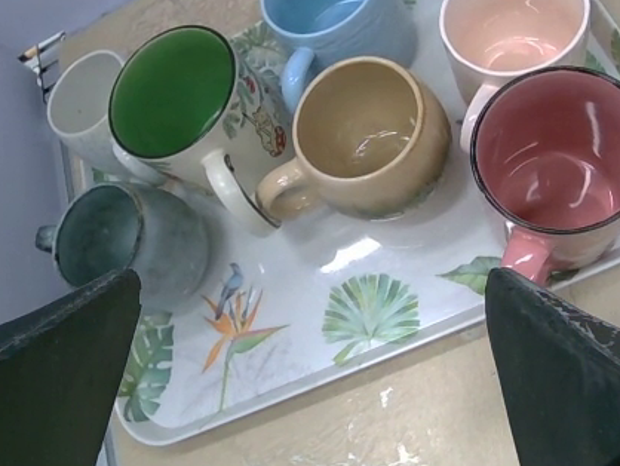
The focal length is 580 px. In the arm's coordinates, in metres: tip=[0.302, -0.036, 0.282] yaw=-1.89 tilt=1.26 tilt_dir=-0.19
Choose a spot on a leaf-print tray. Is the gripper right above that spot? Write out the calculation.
Leaf-print tray: at (337, 294)
Spot straight below the gripper: (470, 372)
Gap right in the image: about -0.089 m
Gap up in the image: about 0.056 m
Image right, in the arm's axes = (cos(yaw), sin(yaw)) = (cos(-1.89), sin(-1.89)) = (-0.314, -0.949)
Image up, in the arm's axes = (-sin(yaw), cos(yaw)) = (0.949, -0.314)
Move = gap right * image right + gap up * image up = -0.089 * (-0.314, -0.949) + 0.056 * (0.949, -0.314) = (0.081, 0.067) m
Target = tip + move = (0.302, -0.036) + (0.081, 0.067) = (0.383, 0.031) m
Length of the move = sqrt(0.081^2 + 0.067^2) = 0.105 m
Lined up (within 0.02 m)? 0.105 >= 0.02, so no
